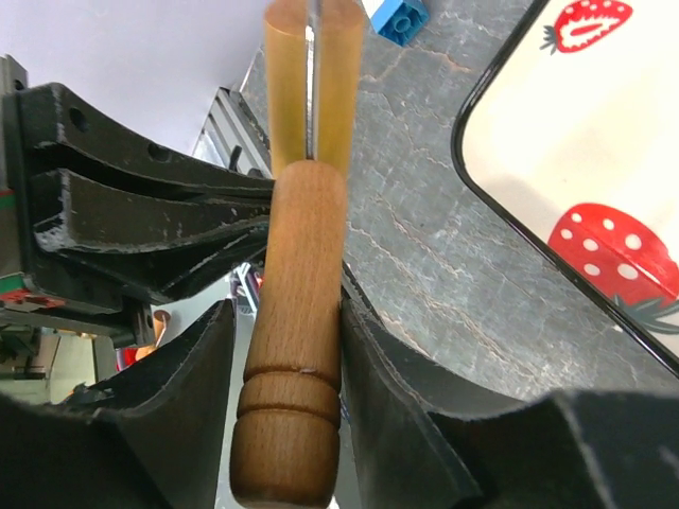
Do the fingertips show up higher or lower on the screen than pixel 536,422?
Higher
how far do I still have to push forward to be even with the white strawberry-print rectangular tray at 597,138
12.6 cm
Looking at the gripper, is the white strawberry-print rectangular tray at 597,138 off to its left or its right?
Right
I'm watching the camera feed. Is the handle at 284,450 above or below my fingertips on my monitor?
Below
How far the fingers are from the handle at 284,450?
5.1 cm
